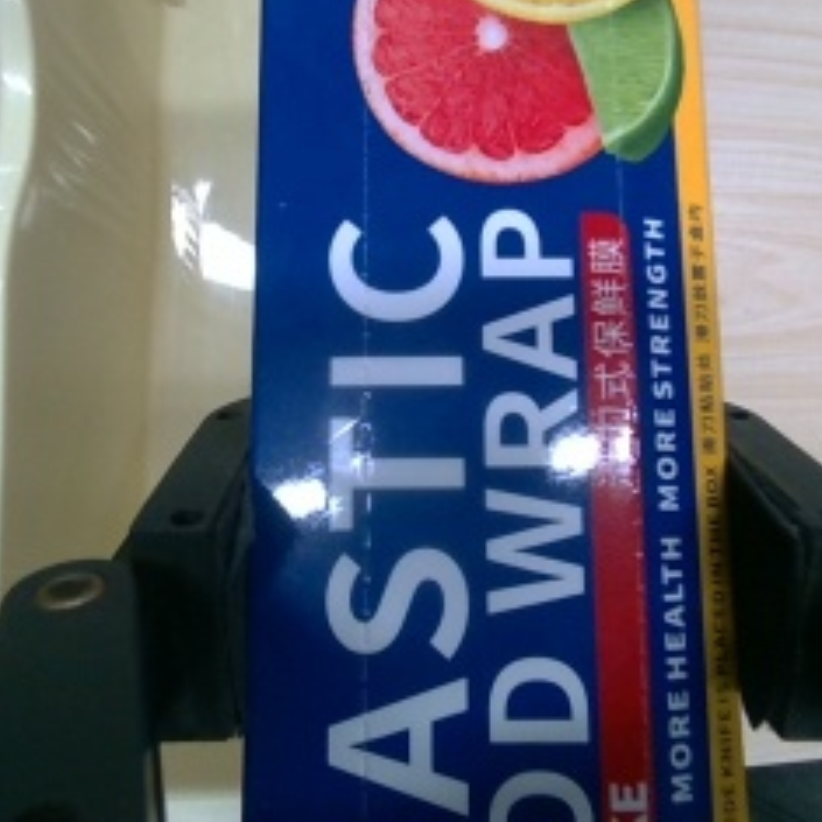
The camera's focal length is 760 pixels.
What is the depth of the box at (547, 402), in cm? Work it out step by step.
Real span: about 5.2 cm
Opposite edges: (257, 402), (722, 402)
Span in the image = 722 - 257 = 465 px
Distance = focal length * real span / span in the image = 760 * 5.2 / 465 = 8.5 cm
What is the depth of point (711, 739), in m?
0.081
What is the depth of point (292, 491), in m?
0.083
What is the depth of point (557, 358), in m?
0.086
